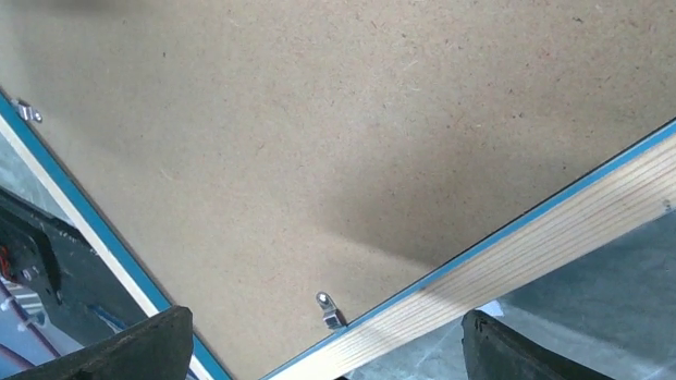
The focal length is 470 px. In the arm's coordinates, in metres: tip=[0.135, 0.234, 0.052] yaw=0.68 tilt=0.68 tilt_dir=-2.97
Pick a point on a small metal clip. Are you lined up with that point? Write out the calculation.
Small metal clip: at (333, 319)
Spot straight below the gripper: (377, 273)
Gap right in the image ≈ -0.019 m
Gap up in the image ≈ -0.030 m
Image right, in the arm's axes = (cos(yaw), sin(yaw)) = (cos(0.68), sin(0.68)) = (0.778, 0.629)
Image up, in the arm's axes = (-sin(yaw), cos(yaw)) = (-0.629, 0.778)
Move = gap right * image right + gap up * image up = -0.019 * (0.778, 0.629) + (-0.030) * (-0.629, 0.778) = (0.004, -0.035) m
New position = tip + move = (0.135, 0.234) + (0.004, -0.035) = (0.139, 0.199) m
Distance to move = sqrt(0.004^2 + (-0.035)^2) = 0.035 m
Lined up (within 0.02 m)? 0.035 >= 0.02, so no
